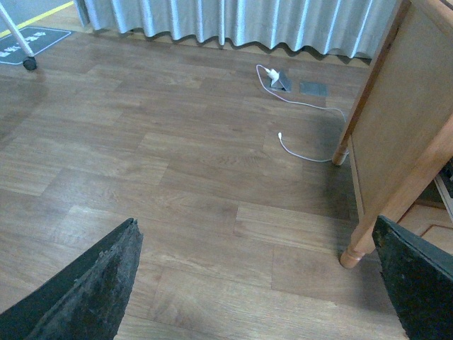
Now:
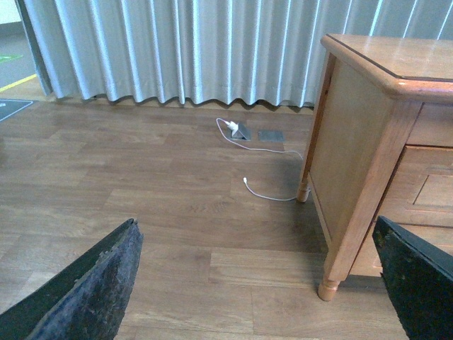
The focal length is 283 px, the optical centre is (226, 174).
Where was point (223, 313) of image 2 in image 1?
[244, 266]
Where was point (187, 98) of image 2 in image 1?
[227, 39]
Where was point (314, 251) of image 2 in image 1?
[343, 217]
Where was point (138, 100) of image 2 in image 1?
[175, 37]
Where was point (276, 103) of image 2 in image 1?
[324, 51]
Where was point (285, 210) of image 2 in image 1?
[318, 172]
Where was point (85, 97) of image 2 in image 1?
[122, 30]
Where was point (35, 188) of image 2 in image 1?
[73, 124]
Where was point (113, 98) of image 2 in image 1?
[150, 34]
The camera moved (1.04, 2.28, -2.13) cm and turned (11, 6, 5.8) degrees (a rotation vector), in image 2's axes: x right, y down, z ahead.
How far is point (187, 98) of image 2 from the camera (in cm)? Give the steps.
Match in image 1: (227, 39)
Lens distortion: small
Corrected for the turn = (227, 39) rotated by (-11, -6, -5.8) degrees = (188, 102)
Parallax in y = 102 - 98 = 4 px, too small to triangulate
Depth by eye ~ 171.0 cm
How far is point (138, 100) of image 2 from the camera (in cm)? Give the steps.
Match in image 1: (175, 37)
Lens distortion: small
Corrected for the turn = (175, 37) rotated by (-11, -6, -5.8) degrees = (138, 103)
Parallax in y = 103 - 100 = 3 px, too small to triangulate
Depth by eye ~ 166.5 cm
